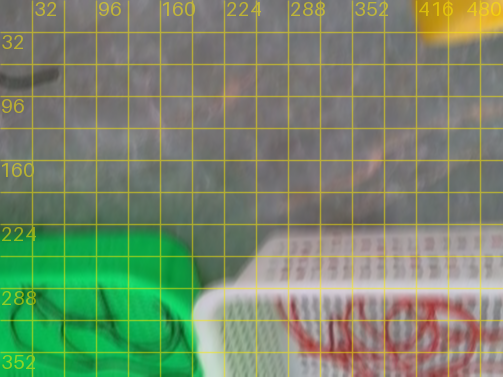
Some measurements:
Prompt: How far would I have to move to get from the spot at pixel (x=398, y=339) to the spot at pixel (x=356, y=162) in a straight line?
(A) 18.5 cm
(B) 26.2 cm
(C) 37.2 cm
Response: (A) 18.5 cm

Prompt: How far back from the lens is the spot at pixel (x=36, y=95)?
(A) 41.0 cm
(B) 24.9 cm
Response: (A) 41.0 cm

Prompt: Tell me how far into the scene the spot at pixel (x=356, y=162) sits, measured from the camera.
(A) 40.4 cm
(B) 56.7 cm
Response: (A) 40.4 cm

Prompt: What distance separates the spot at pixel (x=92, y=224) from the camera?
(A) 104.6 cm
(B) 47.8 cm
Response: (B) 47.8 cm

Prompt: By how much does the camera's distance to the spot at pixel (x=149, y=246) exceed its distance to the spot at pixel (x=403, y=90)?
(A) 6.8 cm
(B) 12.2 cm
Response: (A) 6.8 cm

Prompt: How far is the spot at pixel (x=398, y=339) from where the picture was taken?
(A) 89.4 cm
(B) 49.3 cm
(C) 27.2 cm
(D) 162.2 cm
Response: (B) 49.3 cm

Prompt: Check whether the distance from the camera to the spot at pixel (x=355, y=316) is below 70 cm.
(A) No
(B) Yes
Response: (B) Yes

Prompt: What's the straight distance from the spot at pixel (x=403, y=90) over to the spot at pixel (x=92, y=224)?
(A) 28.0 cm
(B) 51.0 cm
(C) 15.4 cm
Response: (A) 28.0 cm

